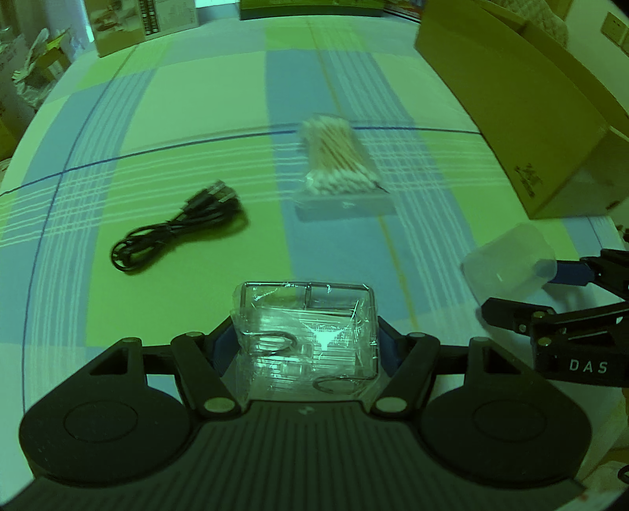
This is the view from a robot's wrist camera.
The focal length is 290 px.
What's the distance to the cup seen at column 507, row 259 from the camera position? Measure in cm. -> About 18.0 centimetres
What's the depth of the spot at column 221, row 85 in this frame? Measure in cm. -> About 27.7 centimetres
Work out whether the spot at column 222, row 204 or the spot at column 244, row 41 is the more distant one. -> The spot at column 244, row 41
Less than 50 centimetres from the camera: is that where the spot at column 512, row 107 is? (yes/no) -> Yes
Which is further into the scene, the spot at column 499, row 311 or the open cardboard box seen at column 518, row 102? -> The open cardboard box seen at column 518, row 102
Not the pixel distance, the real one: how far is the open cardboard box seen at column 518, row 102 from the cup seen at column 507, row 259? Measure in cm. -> About 16.2 centimetres
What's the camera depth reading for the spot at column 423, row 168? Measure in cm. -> About 23.9 centimetres
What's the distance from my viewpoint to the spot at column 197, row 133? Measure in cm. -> About 24.0 centimetres
